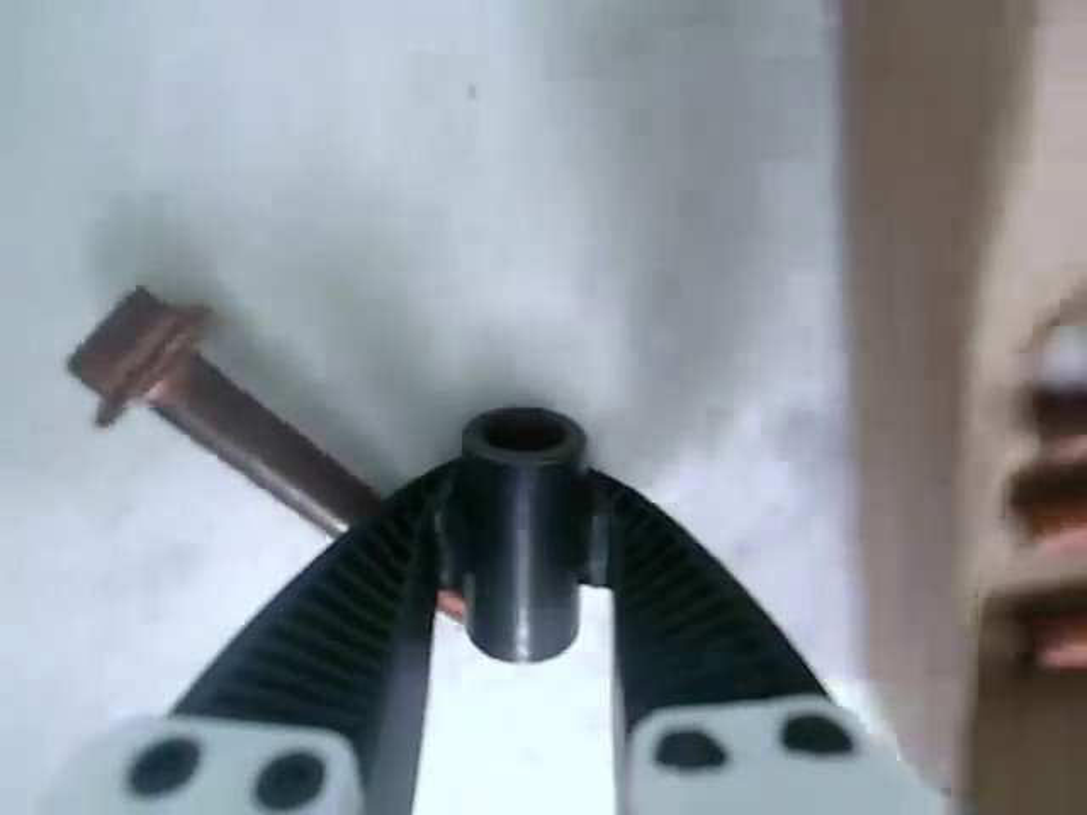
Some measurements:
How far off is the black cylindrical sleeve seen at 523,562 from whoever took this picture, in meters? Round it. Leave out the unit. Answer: 0.12
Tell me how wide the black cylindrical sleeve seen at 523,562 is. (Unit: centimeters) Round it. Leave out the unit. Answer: 2
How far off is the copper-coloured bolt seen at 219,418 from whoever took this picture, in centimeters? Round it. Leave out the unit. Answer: 12
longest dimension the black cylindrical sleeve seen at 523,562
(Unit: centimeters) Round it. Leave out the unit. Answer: 4
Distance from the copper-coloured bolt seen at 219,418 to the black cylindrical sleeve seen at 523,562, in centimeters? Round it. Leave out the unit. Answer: 5
